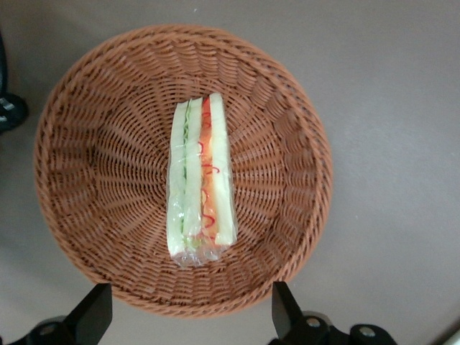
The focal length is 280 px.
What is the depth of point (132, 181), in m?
0.311
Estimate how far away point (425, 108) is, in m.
0.294
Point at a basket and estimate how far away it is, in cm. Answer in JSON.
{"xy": [103, 141], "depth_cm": 30.8}
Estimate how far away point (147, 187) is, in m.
0.312
